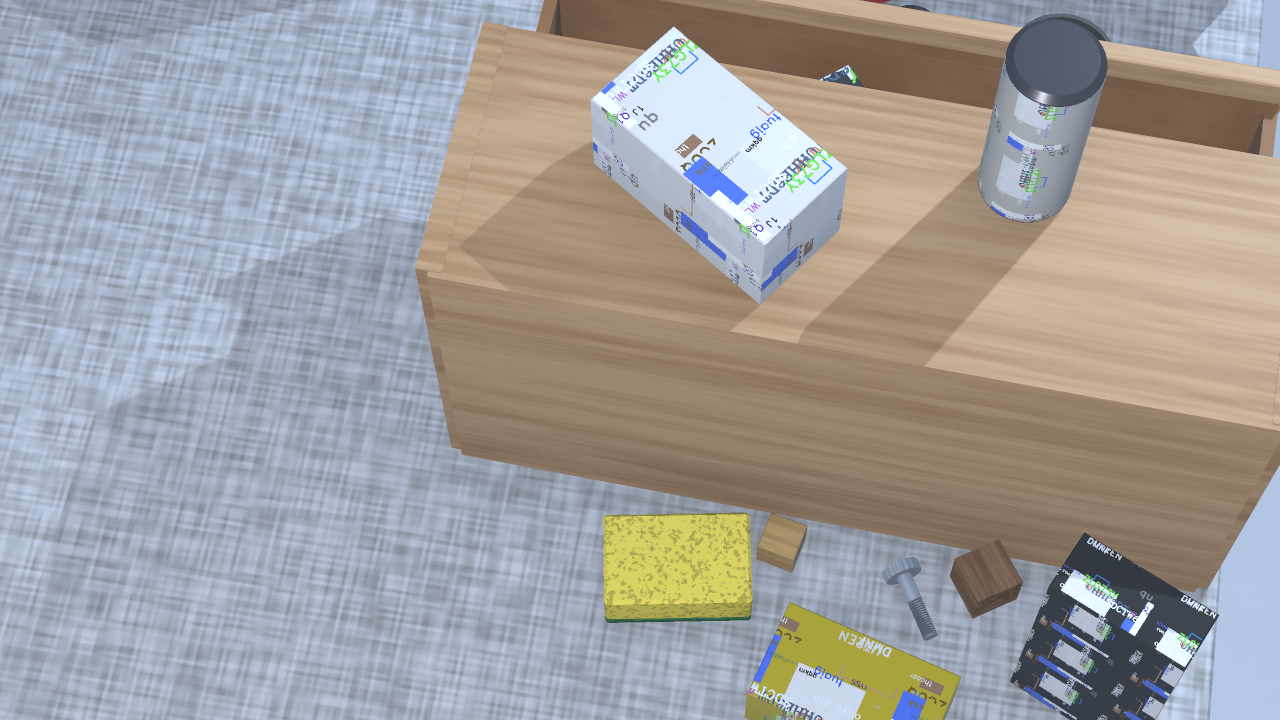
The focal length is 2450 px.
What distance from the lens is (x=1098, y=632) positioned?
138.1 centimetres

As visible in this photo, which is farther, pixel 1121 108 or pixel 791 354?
pixel 1121 108

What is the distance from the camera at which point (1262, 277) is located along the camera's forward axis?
1.363 meters

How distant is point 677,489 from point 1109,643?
12.53 inches

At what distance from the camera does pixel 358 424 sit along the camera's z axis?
1610mm

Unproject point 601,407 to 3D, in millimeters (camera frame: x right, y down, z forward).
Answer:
(-23, 29, 1484)

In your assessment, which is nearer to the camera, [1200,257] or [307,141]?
[1200,257]

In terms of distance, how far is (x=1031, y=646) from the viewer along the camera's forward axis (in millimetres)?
1460

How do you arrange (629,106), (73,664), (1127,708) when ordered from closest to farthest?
1. (629,106)
2. (1127,708)
3. (73,664)

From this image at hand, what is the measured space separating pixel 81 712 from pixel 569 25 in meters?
0.525

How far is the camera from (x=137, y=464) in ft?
5.248

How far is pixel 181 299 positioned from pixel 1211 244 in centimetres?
68.9

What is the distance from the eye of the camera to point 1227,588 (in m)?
2.373

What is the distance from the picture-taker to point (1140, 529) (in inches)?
58.35

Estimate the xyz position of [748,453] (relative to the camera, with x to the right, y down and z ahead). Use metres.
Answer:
(0.066, 0.057, 1.501)

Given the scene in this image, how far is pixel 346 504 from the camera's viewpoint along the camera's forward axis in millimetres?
1586

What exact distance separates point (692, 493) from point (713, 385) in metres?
0.172
